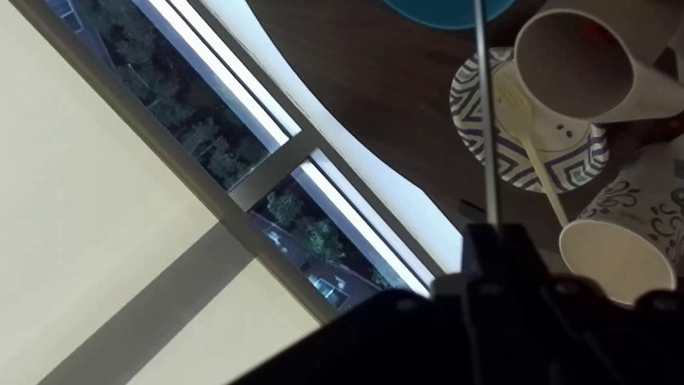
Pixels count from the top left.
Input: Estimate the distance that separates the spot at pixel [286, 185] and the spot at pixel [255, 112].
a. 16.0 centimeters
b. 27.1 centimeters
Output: a
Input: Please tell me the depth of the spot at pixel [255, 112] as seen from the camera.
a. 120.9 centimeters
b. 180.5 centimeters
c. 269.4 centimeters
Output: a
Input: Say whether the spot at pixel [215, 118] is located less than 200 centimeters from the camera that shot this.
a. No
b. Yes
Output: b
